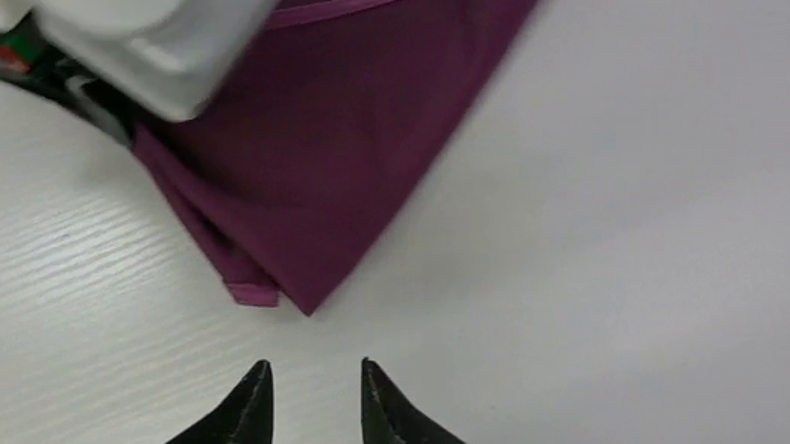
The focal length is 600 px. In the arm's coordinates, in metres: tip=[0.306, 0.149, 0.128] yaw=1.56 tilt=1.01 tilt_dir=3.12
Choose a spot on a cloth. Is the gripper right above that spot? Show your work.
Cloth: at (390, 29)
Spot straight below the gripper: (311, 387)
Gap right in the image ≈ 0.038 m
Gap up in the image ≈ 0.166 m
Image right, in the arm's axes = (cos(yaw), sin(yaw)) = (cos(1.56), sin(1.56)) = (0.011, 1.000)
Image up, in the arm's axes = (-sin(yaw), cos(yaw)) = (-1.000, 0.011)
Move = gap right × image right + gap up × image up = 0.038 × (0.011, 1.000) + 0.166 × (-1.000, 0.011) = (-0.166, 0.040) m
Target = tip + move = (0.306, 0.149) + (-0.166, 0.040) = (0.140, 0.189) m
Length of the move = √((-0.166)² + 0.040²) = 0.171 m
Lined up (within 0.02 m)? 0.171 ≥ 0.02, so no
